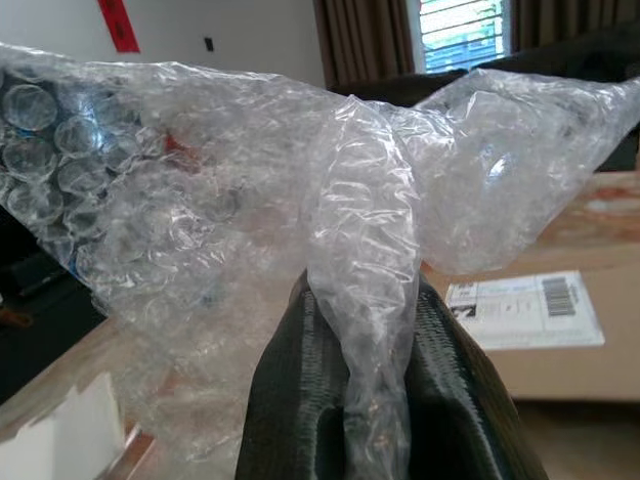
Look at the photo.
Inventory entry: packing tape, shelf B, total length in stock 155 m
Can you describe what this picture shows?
A dark gripper holds a crumpled sheet of clear bubble wrap in a room with a labelled cardboard box, a window and brown curtains.

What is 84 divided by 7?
12

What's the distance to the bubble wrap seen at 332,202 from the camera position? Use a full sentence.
The bubble wrap seen at 332,202 sits 7.8 cm from the camera.

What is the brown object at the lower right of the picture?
It is a cardboard box with a white label on it.

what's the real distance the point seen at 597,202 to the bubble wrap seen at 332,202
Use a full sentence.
A straight line from the point seen at 597,202 to the bubble wrap seen at 332,202 would be 56.5 cm long.

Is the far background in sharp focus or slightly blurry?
Slightly blurry

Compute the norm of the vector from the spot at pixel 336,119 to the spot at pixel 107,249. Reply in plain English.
Straight-line distance, the spot at pixel 336,119 to the spot at pixel 107,249: 7.6 cm.

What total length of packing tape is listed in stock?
The entry lists 155 m of packing tape.

